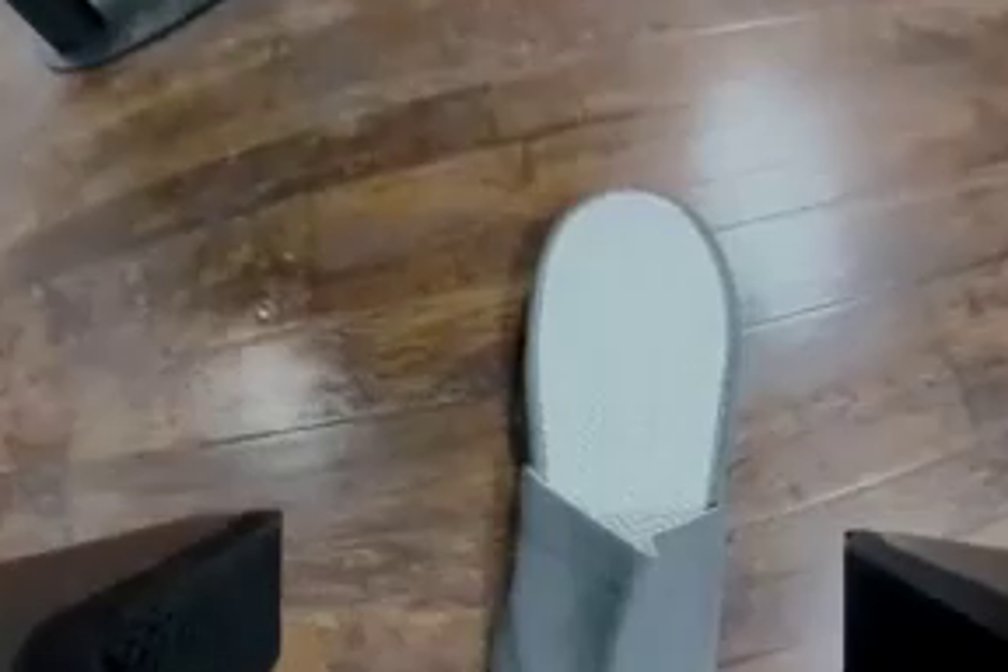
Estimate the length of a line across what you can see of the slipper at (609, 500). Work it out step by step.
Real size ≈ 10.1 cm
Opposite edges: (520, 491), (722, 513)
Apparent size = √((722 - 520)² + (513 - 491)²) = 203 px
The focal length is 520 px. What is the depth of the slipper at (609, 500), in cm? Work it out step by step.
Depth = focal length · real size / apparent size = 520 · 10.1 / 203 = 25.9 cm
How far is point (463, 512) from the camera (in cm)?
29.0
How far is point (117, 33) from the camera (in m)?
0.49
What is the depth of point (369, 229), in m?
0.36
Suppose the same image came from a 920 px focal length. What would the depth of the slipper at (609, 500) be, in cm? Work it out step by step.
Depth = focal length · real size / apparent size = 920 · 10.1 / 203 = 45.8 cm
